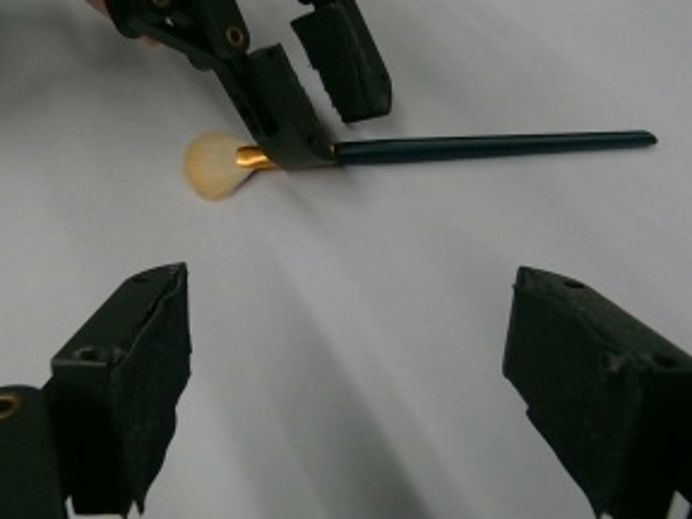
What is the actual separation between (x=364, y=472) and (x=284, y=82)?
0.112 meters

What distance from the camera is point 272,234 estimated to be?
0.177m

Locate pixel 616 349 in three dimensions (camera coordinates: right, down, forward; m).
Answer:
(0.037, 0.012, 0.075)

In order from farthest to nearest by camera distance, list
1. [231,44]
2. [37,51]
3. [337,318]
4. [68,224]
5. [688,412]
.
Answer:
[37,51] → [68,224] → [337,318] → [231,44] → [688,412]

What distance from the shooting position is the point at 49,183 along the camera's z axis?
195mm

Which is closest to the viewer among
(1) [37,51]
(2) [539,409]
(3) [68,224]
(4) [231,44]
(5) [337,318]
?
(2) [539,409]

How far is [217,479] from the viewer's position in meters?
0.137

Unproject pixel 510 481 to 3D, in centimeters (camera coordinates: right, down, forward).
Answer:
(4.1, 5.6, 13.5)

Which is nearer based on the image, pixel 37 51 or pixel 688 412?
pixel 688 412

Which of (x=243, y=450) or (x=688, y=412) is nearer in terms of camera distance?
(x=688, y=412)

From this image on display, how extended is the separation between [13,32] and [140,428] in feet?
0.865

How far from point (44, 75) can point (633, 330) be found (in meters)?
0.253

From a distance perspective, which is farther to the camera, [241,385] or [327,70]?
[327,70]

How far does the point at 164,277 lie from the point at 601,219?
0.465 feet

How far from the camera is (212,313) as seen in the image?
0.163 m

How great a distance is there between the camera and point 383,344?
155 millimetres

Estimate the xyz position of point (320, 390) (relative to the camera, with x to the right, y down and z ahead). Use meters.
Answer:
(-0.007, 0.037, 0.149)

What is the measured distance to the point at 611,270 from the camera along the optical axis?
0.539 ft

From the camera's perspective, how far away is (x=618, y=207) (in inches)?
6.92

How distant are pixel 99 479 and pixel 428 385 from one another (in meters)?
0.099

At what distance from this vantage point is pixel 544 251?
16.9 cm

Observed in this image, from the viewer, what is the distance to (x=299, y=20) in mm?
175

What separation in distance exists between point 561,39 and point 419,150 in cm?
8.5
